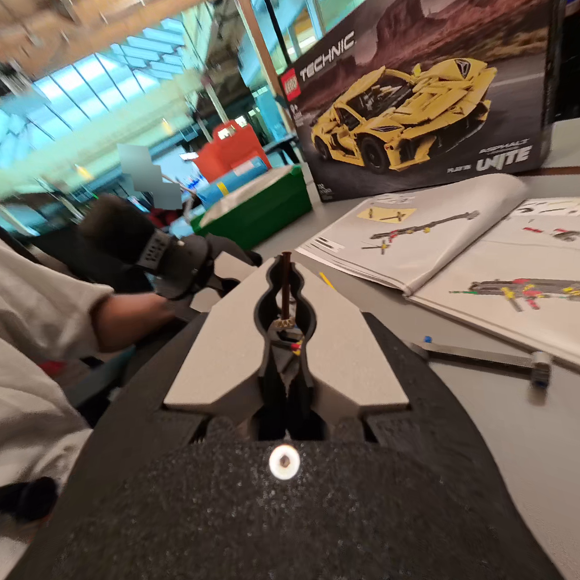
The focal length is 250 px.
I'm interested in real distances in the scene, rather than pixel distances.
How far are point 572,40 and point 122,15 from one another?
5.230m

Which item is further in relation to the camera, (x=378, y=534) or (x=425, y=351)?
(x=425, y=351)

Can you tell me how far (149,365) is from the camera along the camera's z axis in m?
0.074

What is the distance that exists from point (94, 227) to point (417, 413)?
22.6cm

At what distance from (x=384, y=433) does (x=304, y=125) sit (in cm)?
58.3

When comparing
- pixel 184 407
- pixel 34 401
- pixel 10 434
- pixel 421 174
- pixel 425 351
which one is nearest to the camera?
pixel 184 407

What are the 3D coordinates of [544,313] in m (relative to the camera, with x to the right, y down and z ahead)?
(0.182, 0.017, 0.178)

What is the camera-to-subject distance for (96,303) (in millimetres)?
378

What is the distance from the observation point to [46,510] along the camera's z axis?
222 millimetres

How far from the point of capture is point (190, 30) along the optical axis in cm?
495.5

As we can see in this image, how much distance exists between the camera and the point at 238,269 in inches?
9.24

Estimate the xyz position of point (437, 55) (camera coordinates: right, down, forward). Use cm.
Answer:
(18.6, -29.8, 31.6)

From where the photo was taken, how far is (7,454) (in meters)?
0.231

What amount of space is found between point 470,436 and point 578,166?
418 mm

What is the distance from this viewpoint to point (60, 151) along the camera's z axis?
4.930m

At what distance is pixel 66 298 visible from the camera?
35.4cm

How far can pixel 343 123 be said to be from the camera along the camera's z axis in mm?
450

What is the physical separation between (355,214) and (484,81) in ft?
0.757

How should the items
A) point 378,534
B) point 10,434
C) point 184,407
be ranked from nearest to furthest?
point 378,534 → point 184,407 → point 10,434

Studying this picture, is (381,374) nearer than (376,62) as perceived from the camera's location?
Yes

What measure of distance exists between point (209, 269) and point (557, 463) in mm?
274

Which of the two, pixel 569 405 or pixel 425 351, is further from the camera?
pixel 425 351

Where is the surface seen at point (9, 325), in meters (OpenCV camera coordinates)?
(-0.349, 0.044, 0.308)
